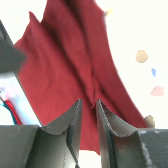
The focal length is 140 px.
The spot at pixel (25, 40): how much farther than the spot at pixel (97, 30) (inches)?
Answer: 3.0
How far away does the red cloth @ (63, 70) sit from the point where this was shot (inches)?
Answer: 8.5
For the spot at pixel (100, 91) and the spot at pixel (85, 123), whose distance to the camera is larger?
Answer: spot at pixel (85, 123)
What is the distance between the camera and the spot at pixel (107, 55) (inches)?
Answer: 6.7
